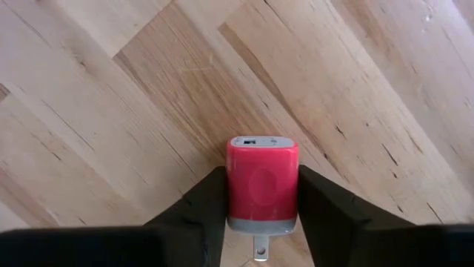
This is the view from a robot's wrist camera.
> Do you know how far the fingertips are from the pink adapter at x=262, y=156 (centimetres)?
about 2.3 centimetres
